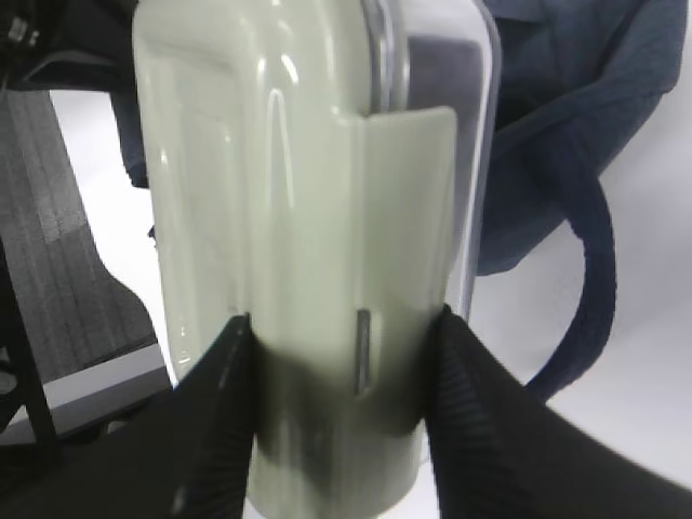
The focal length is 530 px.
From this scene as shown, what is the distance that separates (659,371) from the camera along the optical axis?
27.0 cm

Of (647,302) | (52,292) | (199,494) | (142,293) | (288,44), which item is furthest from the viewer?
(52,292)

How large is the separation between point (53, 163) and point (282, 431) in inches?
70.08

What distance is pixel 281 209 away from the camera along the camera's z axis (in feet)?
0.327

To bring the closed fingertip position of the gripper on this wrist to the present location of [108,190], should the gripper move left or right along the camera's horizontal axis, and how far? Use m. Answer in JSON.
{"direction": "left", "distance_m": 0.197}

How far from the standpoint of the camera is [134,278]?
41.7cm

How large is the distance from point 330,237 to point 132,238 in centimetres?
36.8

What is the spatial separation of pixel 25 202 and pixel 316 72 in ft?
6.036

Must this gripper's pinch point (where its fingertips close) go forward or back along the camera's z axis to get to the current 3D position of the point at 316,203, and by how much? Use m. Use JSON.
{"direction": "back", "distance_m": 0.024}

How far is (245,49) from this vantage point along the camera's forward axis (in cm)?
9.6

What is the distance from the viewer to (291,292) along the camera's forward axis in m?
0.101

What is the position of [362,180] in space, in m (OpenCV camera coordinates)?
(0.003, -0.011, 0.095)

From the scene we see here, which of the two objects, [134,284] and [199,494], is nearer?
[199,494]

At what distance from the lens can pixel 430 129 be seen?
0.318 ft

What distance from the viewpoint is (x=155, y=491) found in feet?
0.198

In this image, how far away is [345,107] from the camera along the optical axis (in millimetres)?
93

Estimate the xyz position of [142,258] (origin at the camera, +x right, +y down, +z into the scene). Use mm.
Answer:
(-162, 15, 418)

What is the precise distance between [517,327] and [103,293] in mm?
1430

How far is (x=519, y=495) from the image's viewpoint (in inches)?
2.40

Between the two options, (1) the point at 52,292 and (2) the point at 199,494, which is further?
(1) the point at 52,292

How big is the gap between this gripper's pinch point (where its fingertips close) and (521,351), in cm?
21.7

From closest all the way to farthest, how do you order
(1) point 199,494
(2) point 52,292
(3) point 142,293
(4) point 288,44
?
(1) point 199,494
(4) point 288,44
(3) point 142,293
(2) point 52,292

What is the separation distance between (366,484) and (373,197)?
6.3 cm

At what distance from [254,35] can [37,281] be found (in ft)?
5.766

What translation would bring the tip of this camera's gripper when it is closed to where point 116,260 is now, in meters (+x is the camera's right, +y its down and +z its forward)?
(-0.184, -0.009, 0.304)

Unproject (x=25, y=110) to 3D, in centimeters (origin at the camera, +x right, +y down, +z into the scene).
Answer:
(-102.8, -41.1, 170.2)
